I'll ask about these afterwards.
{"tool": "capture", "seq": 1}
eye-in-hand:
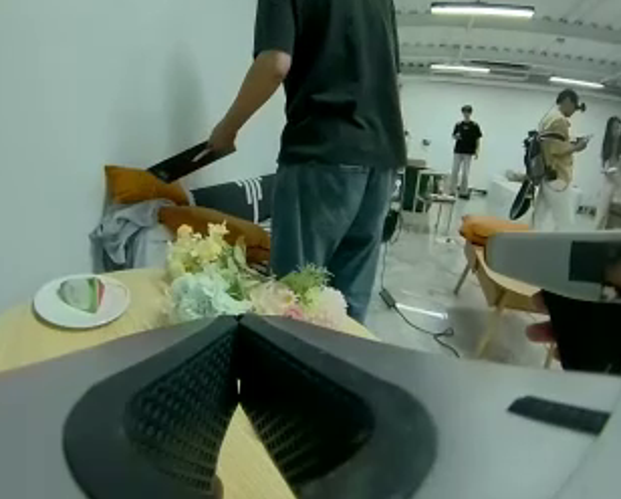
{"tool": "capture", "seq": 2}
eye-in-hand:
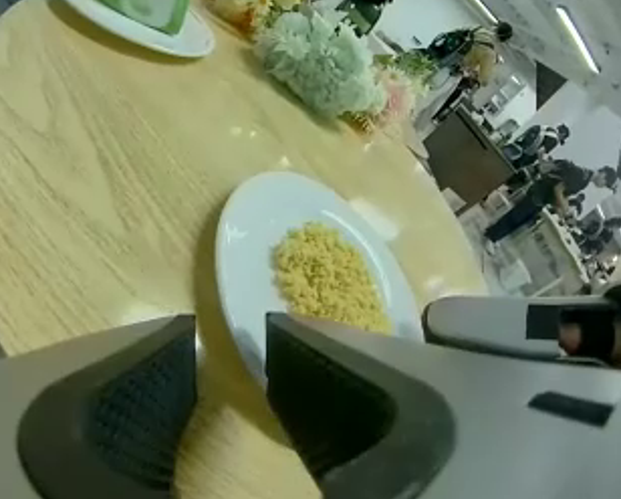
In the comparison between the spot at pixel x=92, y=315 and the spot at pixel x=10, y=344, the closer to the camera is the spot at pixel x=10, y=344.
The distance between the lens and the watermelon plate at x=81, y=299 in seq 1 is 38 cm.
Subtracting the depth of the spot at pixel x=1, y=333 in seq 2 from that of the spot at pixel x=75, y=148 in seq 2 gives 4 cm.
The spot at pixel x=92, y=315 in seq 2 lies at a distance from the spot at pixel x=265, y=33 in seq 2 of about 32 cm.
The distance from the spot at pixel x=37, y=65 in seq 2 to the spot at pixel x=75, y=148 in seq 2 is 6 cm.
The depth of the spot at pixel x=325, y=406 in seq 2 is 9 cm.
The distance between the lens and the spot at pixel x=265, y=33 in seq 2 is 27 cm.
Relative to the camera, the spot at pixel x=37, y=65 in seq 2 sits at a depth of 10 cm.
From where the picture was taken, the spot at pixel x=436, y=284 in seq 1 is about 242 cm away.
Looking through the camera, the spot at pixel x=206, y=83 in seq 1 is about 137 cm away.
